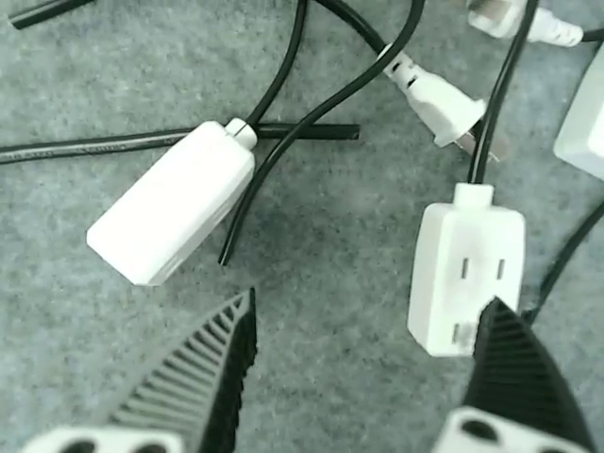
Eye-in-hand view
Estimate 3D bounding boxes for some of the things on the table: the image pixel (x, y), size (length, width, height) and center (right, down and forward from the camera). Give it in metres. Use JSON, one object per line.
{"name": "white power plug", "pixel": [148, 233], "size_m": [0.054, 0.024, 0.031], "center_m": [-0.034, -0.010, 0.130]}
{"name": "white power plug", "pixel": [470, 251], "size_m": [0.055, 0.029, 0.023], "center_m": [0.054, 0.014, 0.146]}
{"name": "white power plug", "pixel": [450, 114], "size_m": [0.032, 0.015, 0.019], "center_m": [0.042, -0.043, 0.144]}

